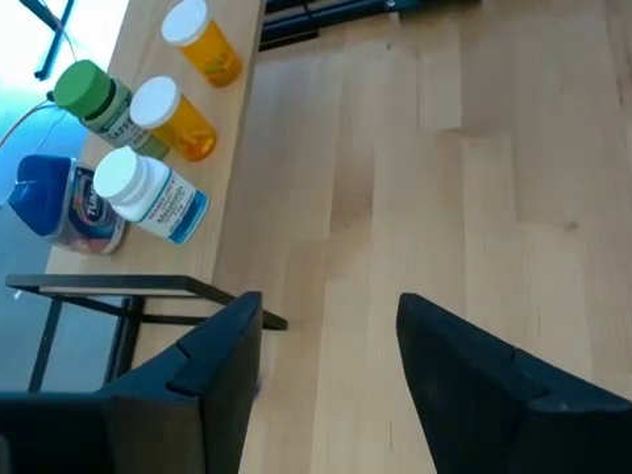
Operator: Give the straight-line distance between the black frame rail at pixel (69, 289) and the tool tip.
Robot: Approx. 0.311 m.
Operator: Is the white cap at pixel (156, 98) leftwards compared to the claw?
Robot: Yes.
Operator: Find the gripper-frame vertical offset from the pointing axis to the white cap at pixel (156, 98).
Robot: Up by 0.047 m.
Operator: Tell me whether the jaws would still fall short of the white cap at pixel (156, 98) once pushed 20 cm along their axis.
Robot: Yes.
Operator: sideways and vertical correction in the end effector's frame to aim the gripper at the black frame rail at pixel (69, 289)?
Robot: Left by 0.197 m / down by 0.102 m.
